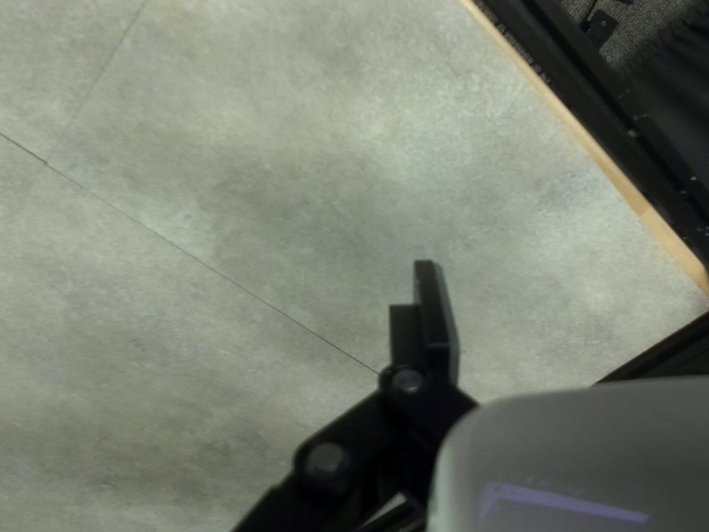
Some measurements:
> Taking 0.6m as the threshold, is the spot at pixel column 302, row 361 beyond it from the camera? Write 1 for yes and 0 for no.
0
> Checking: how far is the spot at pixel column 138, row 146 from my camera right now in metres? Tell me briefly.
The spot at pixel column 138, row 146 sits about 0.24m away.
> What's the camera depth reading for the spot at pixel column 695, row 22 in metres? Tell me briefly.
0.94m or so.
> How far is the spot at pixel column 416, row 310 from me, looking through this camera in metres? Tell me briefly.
The camera is 0.12m from the spot at pixel column 416, row 310.
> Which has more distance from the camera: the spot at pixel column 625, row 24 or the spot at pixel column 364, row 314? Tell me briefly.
Probably the spot at pixel column 625, row 24.
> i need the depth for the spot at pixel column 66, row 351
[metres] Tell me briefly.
I'd estimate 0.31m.
